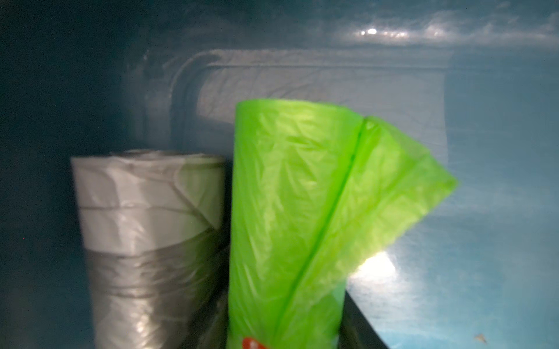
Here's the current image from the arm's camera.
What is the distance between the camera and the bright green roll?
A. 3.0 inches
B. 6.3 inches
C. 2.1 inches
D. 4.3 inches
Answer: C.
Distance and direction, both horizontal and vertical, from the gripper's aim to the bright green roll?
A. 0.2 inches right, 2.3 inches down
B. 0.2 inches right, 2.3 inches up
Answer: B.
